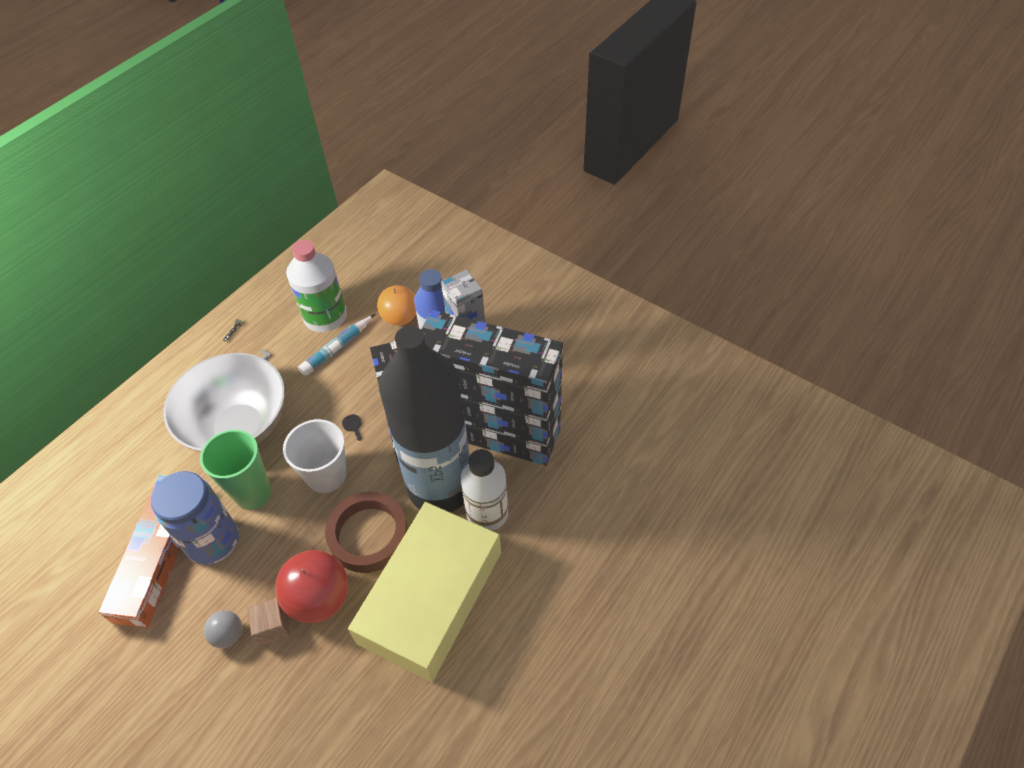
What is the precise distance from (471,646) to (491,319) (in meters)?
0.499

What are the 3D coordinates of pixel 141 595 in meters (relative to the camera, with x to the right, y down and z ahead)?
(-0.438, 0.250, 0.977)

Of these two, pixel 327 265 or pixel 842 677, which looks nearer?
pixel 842 677

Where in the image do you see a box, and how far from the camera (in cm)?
[426, 591], 95.2 cm

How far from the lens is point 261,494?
1.064 metres

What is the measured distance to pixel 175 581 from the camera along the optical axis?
3.368ft

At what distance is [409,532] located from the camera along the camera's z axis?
0.996 metres

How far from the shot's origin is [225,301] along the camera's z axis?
4.255 ft

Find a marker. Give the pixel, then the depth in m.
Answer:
(333, 346), 1.216 m

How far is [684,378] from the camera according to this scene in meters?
1.183

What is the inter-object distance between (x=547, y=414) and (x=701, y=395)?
275 millimetres

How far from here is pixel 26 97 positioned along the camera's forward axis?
2.658 meters

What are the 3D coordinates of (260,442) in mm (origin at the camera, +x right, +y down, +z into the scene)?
(-338, 79, 1111)

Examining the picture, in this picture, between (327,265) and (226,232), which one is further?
(226,232)

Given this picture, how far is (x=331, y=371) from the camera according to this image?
1.210m

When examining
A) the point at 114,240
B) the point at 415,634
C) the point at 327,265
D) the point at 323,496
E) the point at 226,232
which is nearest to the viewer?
the point at 415,634

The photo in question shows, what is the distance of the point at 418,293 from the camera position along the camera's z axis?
1.140m

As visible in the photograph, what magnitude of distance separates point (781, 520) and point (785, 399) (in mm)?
190

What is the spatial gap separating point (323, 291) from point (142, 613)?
0.486 meters
